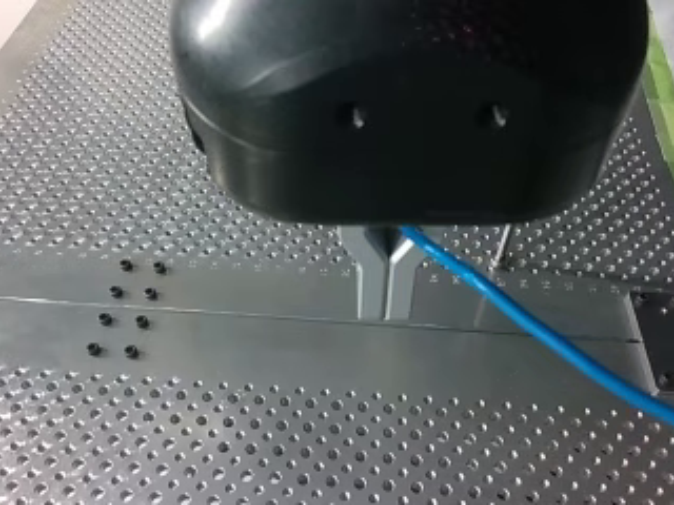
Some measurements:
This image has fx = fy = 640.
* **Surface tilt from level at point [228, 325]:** 0 degrees
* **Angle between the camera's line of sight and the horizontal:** 48 degrees
